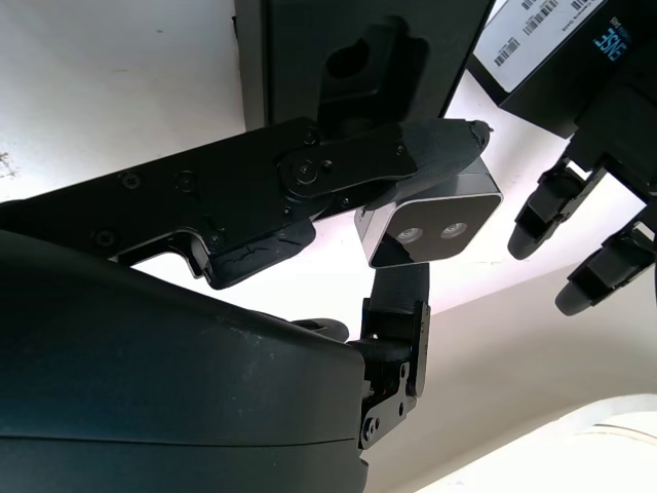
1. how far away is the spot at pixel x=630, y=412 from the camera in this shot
The spot at pixel x=630, y=412 sits about 0.819 m away.
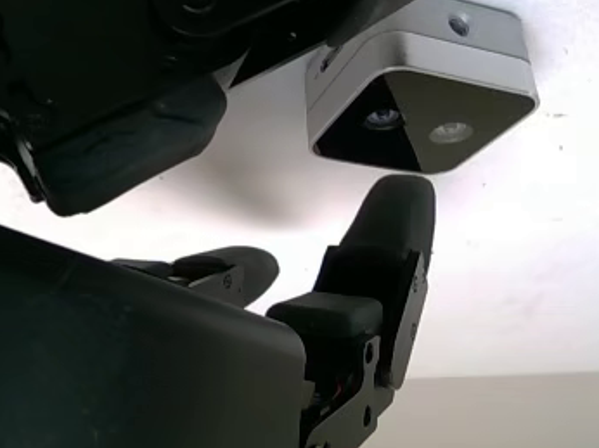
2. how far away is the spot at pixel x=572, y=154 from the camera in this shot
The spot at pixel x=572, y=154 sits about 0.238 m away.
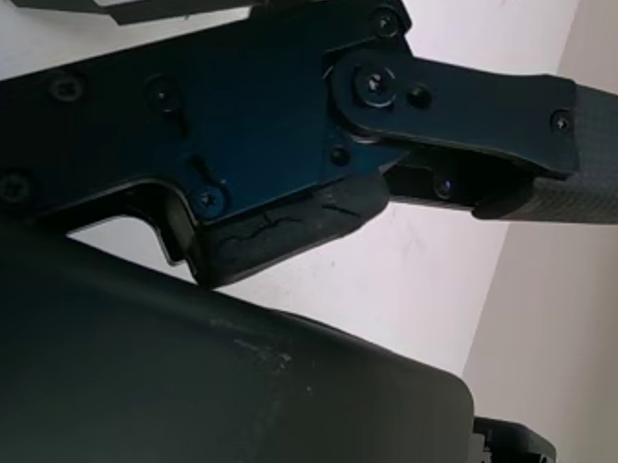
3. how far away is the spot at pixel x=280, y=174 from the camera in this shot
The spot at pixel x=280, y=174 sits about 0.084 m away.
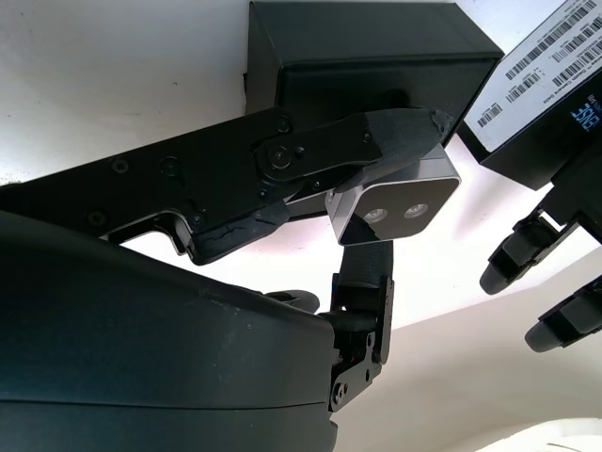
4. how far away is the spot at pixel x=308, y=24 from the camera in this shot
The spot at pixel x=308, y=24 sits about 0.129 m away.
